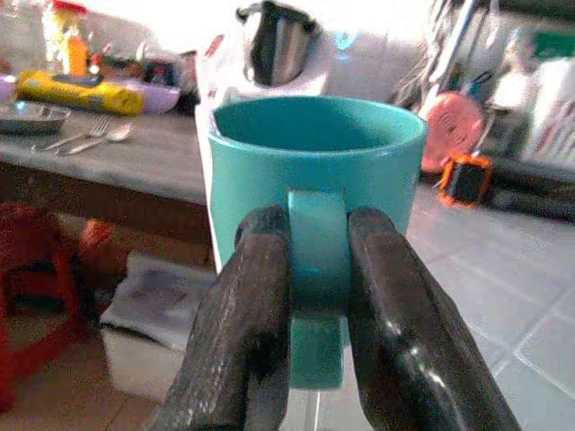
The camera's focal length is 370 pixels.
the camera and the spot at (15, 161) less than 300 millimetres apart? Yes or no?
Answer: No
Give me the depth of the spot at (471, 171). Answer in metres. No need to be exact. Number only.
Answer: 0.62
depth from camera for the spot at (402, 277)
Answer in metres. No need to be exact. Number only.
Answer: 0.07
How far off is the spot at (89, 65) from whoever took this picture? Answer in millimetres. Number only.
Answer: 1005
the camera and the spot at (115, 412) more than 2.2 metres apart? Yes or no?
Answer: No
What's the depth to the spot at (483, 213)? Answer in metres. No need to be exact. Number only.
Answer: 0.63
